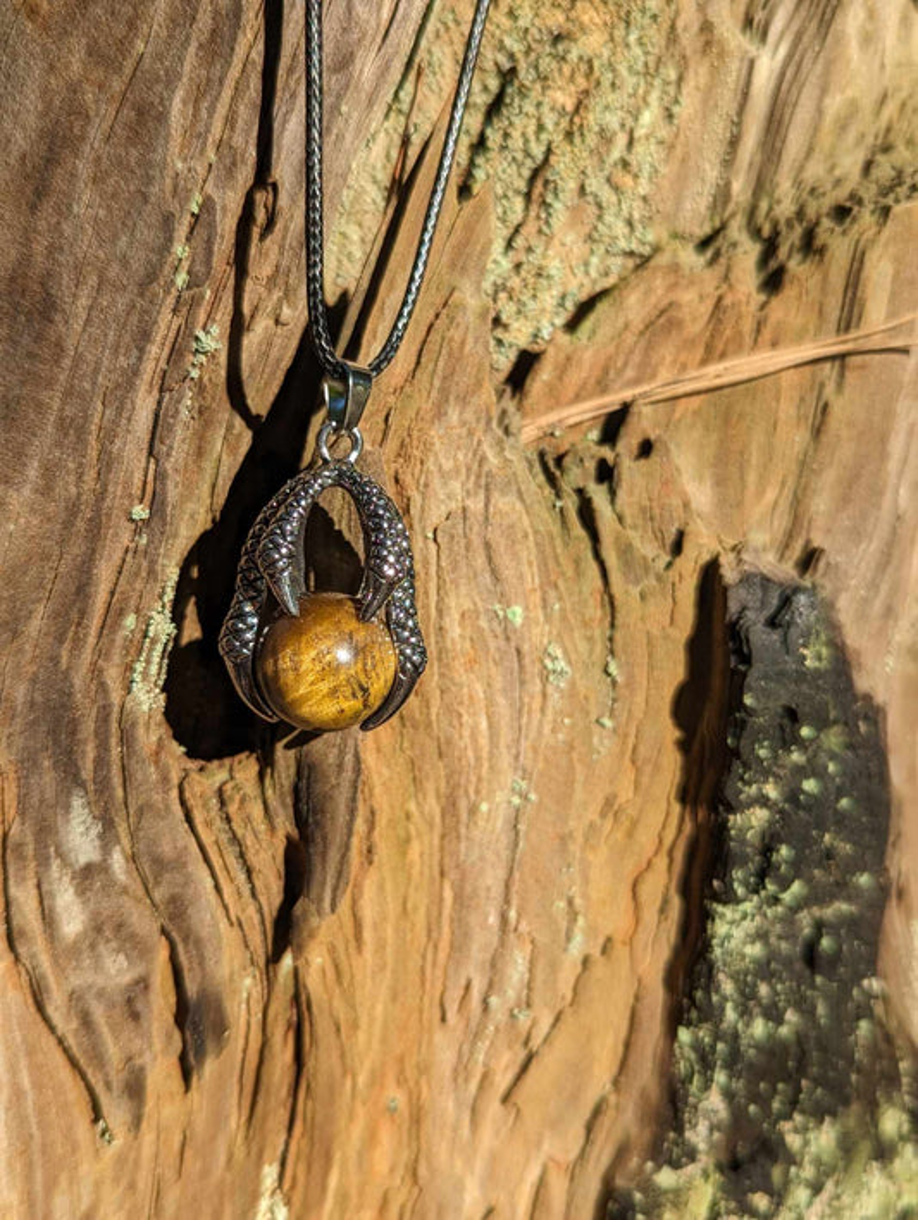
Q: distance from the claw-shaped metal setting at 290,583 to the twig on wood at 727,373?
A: 66 mm
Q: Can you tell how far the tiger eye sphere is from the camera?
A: 155 mm
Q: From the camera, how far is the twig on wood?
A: 180 mm
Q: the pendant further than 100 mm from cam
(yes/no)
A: yes
